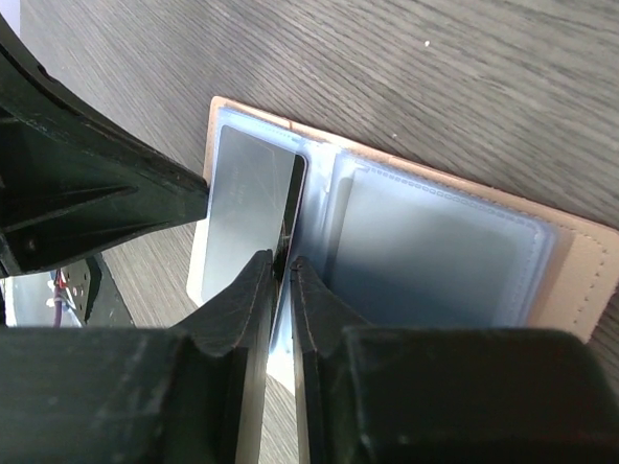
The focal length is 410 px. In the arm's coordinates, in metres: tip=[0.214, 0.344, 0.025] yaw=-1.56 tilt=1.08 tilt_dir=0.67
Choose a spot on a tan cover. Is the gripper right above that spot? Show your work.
Tan cover: pixel (581, 276)
Going straight down, the gripper lands at: (287, 260)
Error right in the picture ≈ 0.089 m
Error up in the picture ≈ 0.011 m, after correcting for the viewing angle (in raw pixels, the point is below the landing spot)
Picture right, in the arm's axes = (cos(yaw), sin(yaw)) = (cos(-1.56), sin(-1.56)) = (0.011, -1.000)
Picture up, in the arm's axes = (-sin(yaw), cos(yaw)) = (1.000, 0.011)
Move = error right × picture right + error up × picture up = 0.089 × (0.011, -1.000) + 0.011 × (1.000, 0.011) = (0.012, -0.089) m
Goal = tip + move = (0.214, 0.344) + (0.012, -0.089) = (0.226, 0.255) m
Length of the move = √(0.012² + (-0.089)²) = 0.090 m
Lined up (within 0.02 m)? 0.090 ≥ 0.02, so no
